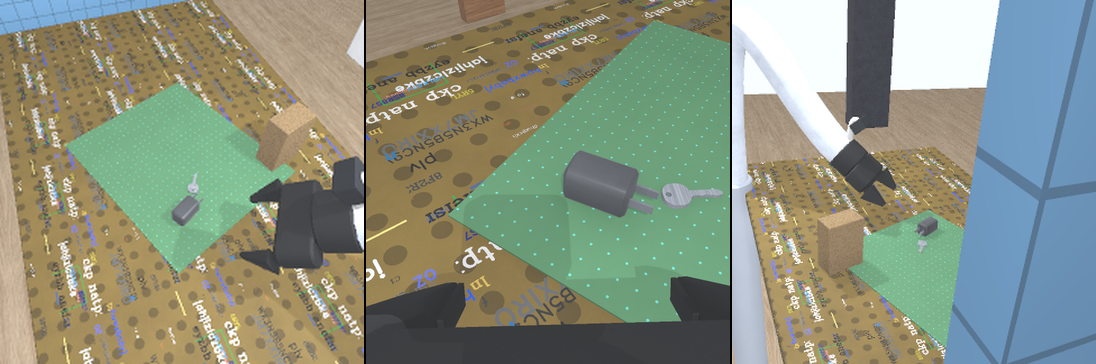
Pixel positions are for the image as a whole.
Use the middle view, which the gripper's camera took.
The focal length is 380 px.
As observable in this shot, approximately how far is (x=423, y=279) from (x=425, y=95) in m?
0.171

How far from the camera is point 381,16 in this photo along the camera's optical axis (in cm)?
233.4

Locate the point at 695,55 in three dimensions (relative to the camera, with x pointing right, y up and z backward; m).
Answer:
(0.146, 0.125, -0.366)

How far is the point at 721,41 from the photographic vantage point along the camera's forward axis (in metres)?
0.384

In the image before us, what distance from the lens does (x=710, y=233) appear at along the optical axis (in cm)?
22.9

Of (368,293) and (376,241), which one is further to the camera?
(376,241)

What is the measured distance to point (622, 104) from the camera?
31.4 cm

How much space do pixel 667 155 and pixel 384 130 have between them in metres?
0.214

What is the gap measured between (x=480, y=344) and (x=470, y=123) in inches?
9.38

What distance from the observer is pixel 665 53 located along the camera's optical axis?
1.208ft

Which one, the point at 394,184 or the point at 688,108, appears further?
the point at 688,108

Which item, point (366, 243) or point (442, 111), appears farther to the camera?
point (442, 111)

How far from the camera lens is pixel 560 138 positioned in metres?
0.288

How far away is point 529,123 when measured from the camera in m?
0.301

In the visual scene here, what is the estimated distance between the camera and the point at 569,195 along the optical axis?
0.240 m

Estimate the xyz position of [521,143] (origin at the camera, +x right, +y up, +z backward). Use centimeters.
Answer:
(-1.9, 2.9, -28.6)

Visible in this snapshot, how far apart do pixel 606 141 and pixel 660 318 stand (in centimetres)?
13.6
